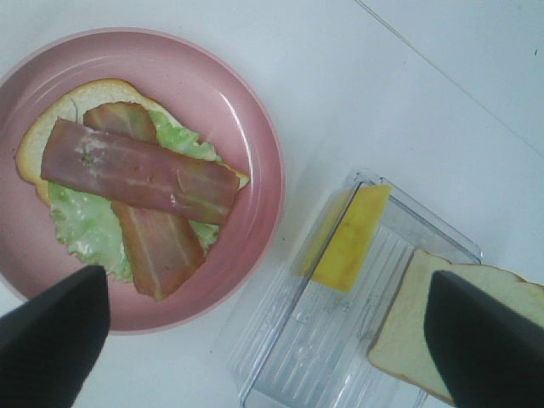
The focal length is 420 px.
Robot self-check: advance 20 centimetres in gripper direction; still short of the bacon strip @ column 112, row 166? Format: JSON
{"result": false}
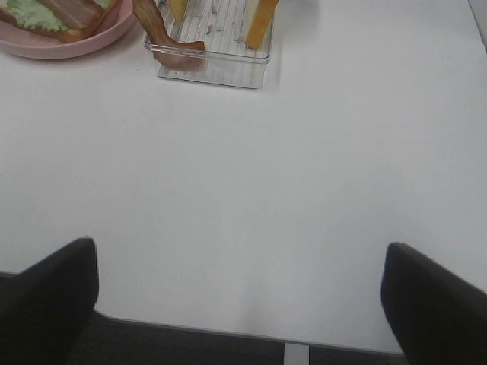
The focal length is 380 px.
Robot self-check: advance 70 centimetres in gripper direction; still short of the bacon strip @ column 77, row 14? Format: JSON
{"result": false}
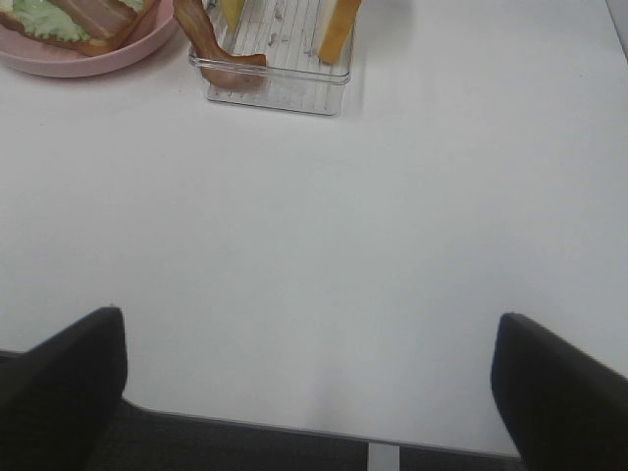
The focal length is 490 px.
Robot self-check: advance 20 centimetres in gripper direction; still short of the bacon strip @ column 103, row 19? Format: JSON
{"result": true}
